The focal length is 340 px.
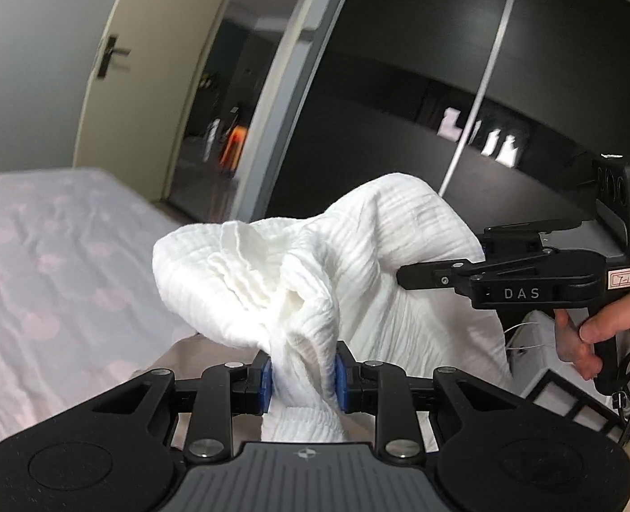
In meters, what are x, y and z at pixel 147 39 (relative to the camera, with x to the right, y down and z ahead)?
(-0.929, -1.250, 1.459)

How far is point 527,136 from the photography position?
3.845ft

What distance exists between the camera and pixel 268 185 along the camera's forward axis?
1831 millimetres

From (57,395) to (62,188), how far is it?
0.800m

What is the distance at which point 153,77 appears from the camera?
165.0 cm

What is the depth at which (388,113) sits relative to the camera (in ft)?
4.832

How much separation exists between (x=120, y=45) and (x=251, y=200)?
1197 mm

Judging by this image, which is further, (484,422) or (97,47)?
(97,47)

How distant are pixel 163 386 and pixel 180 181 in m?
3.133

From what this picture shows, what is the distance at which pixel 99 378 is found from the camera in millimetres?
366

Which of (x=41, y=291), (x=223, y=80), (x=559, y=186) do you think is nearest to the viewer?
(x=41, y=291)

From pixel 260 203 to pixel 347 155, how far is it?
0.561 m

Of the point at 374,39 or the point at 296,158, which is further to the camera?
the point at 296,158

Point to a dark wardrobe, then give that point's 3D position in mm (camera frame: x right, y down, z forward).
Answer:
(438, 106), at (558, -682, 1351)

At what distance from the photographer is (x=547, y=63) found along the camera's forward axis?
1039mm

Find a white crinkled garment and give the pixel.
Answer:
(304, 276)

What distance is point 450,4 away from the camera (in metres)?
1.195

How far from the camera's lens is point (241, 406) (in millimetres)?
95

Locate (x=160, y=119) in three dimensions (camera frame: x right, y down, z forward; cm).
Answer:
(-97.4, -88.6, 187.4)
